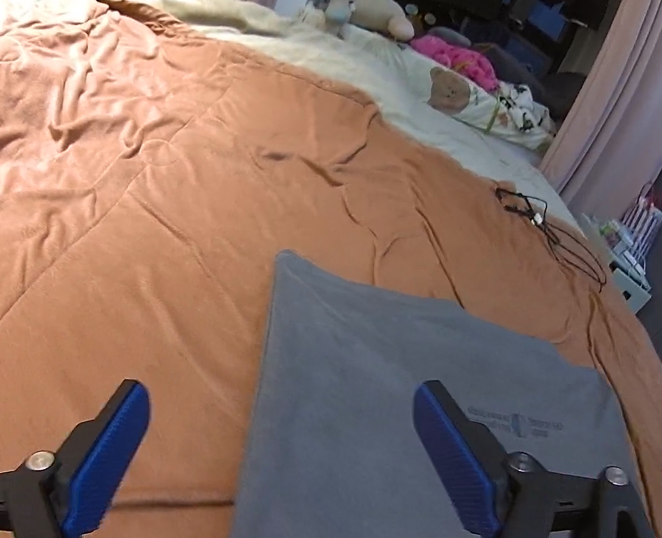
For the folded grey garment seen at (391, 454) versus the cream sheet seen at (337, 52), the deeper object is the cream sheet.
For pixel (271, 43) versus pixel (6, 72), the deeper object is pixel (271, 43).
For pixel (252, 235) versus pixel (335, 492), the deeper object is pixel (252, 235).
For pixel (259, 164) versus pixel (345, 448), the deeper object is pixel (259, 164).
